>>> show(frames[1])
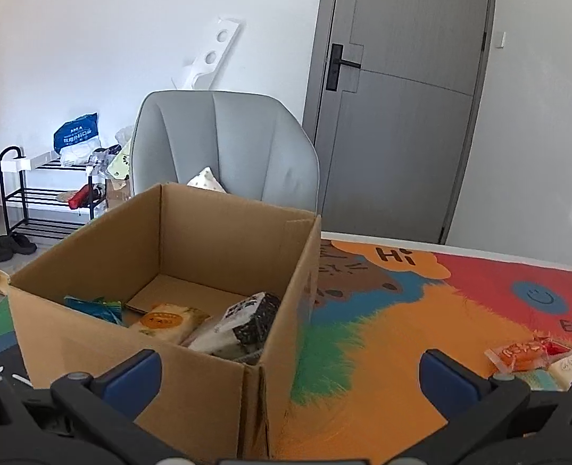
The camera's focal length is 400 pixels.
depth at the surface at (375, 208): 2.0 m
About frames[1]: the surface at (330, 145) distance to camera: 1.9 m
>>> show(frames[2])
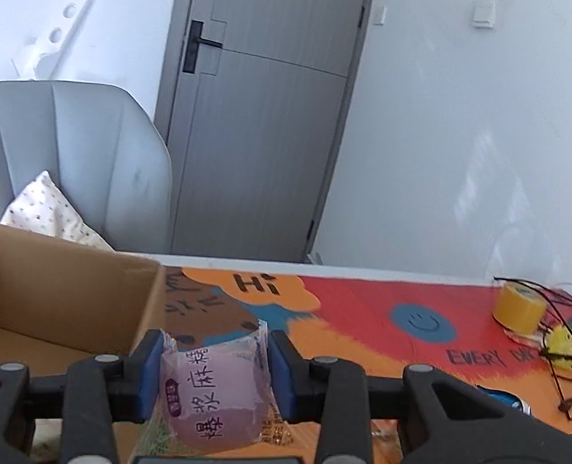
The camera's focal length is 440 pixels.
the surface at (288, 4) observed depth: 1.7 m
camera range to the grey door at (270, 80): 1.9 m
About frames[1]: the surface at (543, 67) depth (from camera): 1.2 m
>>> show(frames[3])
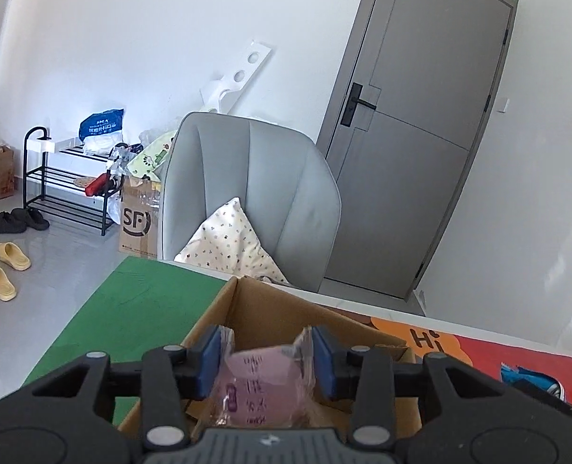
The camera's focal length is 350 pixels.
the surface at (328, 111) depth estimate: 1.7 m
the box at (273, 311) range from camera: 0.3 m
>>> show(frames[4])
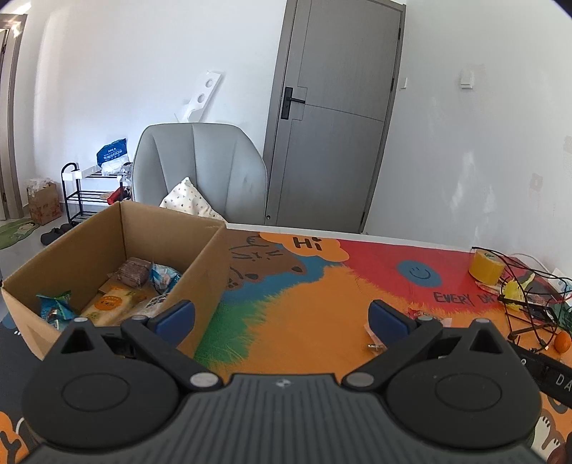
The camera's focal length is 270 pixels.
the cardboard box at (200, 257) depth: 0.2 m
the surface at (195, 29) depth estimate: 1.3 m
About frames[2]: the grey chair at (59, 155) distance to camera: 0.8 m
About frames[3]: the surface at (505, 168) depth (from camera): 1.4 m
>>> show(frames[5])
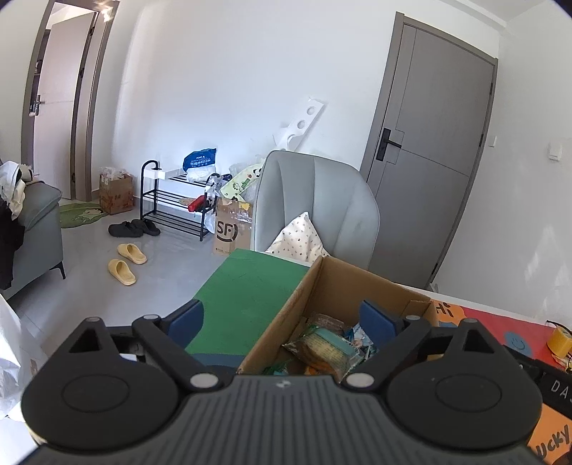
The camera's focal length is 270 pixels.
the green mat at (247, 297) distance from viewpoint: 0.4 m
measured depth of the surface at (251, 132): 1.8 m
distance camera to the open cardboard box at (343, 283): 0.3 m
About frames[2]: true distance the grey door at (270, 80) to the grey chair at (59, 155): 1.2 m
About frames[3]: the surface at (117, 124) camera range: 1.7 m
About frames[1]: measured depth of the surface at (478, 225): 1.7 m
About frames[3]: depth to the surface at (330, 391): 0.1 m
